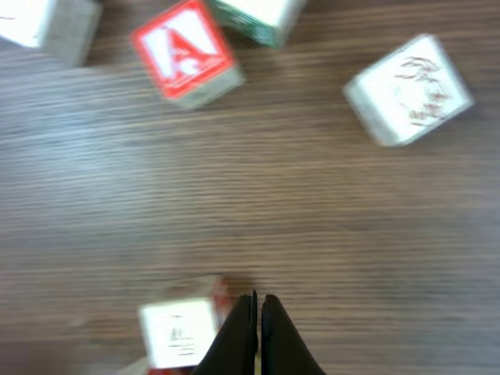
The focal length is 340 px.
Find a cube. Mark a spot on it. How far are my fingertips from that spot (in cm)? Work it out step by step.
Where the fingertips would meet: at (257, 310), depth ≈ 9.5 cm
Cube: at (408, 94), depth ≈ 12.4 cm
Ahead = object depth - fingertip depth = 12.4 - 9.5 = 2.9 cm
Right of the fingertips ≈ 5.6 cm
Down from the fingertips ≈ -6.9 cm
Total distance = √(ahead² + right² + down²) = √(2.9² + 5.6² + (-6.9)²) = 9.3 cm
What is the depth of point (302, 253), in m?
0.165
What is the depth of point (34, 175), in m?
0.172
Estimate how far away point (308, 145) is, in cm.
15.9
